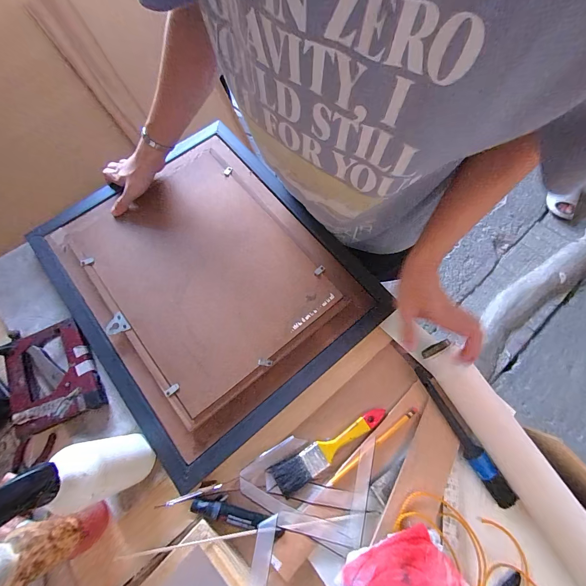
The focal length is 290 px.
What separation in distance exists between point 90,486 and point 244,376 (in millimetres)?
218

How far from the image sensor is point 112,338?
0.479 meters

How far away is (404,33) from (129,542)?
0.631 metres

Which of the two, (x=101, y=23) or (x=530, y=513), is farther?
(x=101, y=23)

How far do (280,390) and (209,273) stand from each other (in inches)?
9.14

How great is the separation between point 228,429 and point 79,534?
21.2 centimetres

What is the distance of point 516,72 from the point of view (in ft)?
0.556

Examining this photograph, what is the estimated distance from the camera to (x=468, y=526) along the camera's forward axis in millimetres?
417

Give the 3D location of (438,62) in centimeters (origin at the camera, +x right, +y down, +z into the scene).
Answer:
(9.0, -14.2, 18.2)

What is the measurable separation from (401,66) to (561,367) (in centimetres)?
158.1

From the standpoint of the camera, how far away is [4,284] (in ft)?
1.795

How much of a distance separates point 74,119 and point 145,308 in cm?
83.2

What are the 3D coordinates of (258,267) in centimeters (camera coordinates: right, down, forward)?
(-6.2, -4.6, 52.1)

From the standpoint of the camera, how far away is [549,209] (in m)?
1.483

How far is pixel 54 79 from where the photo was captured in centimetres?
87.3

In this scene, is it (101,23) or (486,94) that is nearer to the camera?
(486,94)

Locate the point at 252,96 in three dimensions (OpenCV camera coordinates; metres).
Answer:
(-0.042, -0.206, 0.309)

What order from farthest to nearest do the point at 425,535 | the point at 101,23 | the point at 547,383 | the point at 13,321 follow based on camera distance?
the point at 547,383 → the point at 101,23 → the point at 13,321 → the point at 425,535

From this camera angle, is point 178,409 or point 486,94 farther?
point 178,409

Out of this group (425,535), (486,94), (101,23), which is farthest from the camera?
(101,23)

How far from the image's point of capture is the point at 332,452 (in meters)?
0.453

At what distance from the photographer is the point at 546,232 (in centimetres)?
145.0

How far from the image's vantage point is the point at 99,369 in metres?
0.488
